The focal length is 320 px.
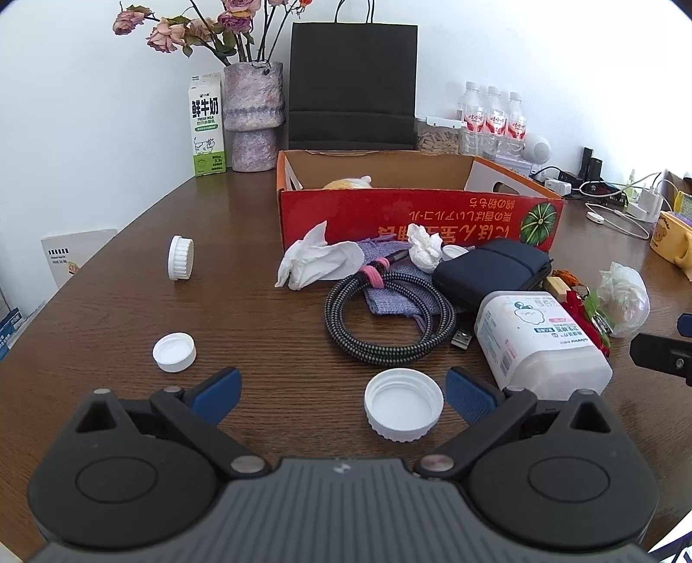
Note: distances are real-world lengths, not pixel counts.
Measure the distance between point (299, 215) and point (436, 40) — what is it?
645 mm

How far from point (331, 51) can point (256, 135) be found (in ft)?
0.763

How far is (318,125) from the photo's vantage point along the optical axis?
23.18 inches

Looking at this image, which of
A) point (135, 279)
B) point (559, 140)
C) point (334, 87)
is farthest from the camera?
point (559, 140)

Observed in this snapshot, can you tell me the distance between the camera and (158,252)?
0.328 meters

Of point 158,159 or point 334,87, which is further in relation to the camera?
point 158,159

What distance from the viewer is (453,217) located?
300 mm

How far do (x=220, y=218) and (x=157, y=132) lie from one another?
508 millimetres

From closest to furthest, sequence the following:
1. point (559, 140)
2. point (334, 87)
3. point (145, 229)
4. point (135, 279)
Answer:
point (135, 279) < point (145, 229) < point (334, 87) < point (559, 140)

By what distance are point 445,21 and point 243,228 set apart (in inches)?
26.80

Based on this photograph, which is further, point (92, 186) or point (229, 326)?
point (92, 186)

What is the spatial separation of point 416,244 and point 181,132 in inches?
28.21

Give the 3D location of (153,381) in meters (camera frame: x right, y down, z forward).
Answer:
(-0.123, 0.059, 0.177)

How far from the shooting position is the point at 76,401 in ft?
0.500

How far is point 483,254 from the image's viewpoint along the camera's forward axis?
25.7cm

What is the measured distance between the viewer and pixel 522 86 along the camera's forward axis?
0.612 metres

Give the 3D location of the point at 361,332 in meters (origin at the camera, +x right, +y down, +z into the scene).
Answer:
(0.012, 0.030, 0.224)

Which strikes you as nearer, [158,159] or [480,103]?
[480,103]

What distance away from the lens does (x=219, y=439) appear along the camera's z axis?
67 mm

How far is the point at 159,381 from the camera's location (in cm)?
17.8

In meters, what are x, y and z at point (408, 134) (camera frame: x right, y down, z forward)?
(0.131, -0.315, 0.595)

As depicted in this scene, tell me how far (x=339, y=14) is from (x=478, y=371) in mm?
751

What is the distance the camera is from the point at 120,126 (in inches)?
25.05
